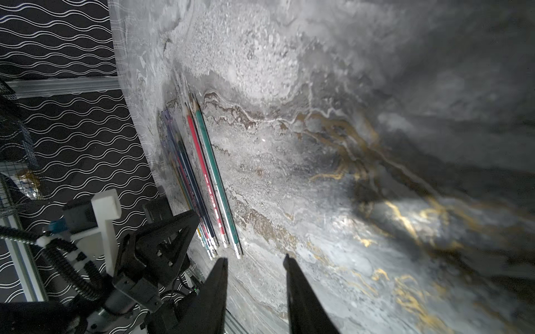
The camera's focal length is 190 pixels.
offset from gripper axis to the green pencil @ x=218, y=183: Left: 4.8 cm / down: 2.6 cm
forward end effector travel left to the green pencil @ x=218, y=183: 11.7 cm
